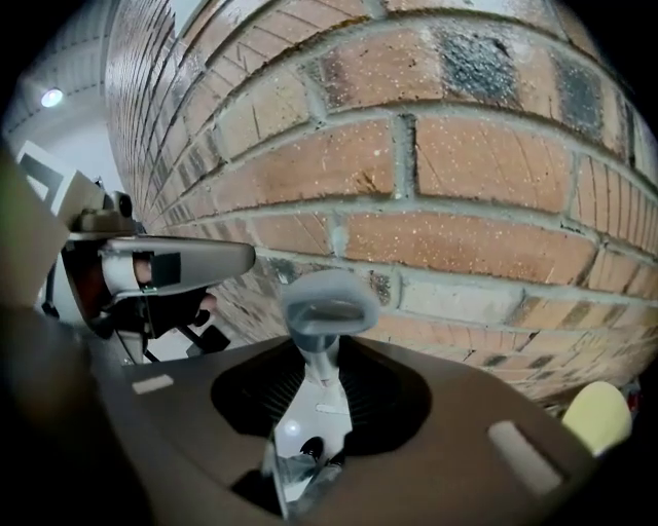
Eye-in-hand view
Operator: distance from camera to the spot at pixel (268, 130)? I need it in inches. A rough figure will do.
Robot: Depth: 4 in.
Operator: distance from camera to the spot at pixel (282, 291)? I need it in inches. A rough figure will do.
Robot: Depth: 10 in.
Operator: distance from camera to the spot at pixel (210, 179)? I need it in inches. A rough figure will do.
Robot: Depth: 7 in.
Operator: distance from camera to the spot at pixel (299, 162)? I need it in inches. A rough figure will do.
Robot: Depth: 4 in.
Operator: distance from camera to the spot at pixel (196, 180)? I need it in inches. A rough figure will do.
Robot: Depth: 7 in.
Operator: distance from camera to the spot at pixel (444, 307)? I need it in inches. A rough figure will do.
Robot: Depth: 5 in.
